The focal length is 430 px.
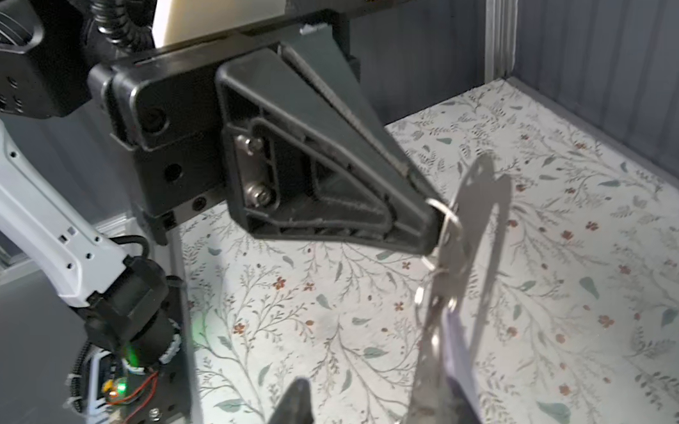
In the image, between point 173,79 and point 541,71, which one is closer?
point 173,79

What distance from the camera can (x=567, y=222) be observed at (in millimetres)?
603

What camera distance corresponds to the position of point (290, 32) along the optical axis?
0.150 meters

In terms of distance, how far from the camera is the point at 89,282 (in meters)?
0.487

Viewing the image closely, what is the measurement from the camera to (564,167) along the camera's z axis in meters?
0.674

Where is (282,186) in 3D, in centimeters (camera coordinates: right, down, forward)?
(-2.0, -0.9, 15.6)

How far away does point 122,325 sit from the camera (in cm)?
51.3

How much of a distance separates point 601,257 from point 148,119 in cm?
59.3

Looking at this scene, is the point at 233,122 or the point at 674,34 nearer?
the point at 233,122

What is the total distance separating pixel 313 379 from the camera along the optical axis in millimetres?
538

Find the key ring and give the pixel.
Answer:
[452, 219]

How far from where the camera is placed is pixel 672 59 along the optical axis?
0.561 m

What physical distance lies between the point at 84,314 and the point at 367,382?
1.036 feet

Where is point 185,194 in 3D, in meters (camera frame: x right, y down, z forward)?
(-0.054, -0.007, 0.159)

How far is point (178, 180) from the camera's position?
15.5 centimetres

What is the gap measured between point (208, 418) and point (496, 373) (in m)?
0.331

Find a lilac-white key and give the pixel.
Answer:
(455, 348)

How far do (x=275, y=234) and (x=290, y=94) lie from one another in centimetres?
5.0

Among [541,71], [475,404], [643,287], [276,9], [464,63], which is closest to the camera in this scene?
[475,404]
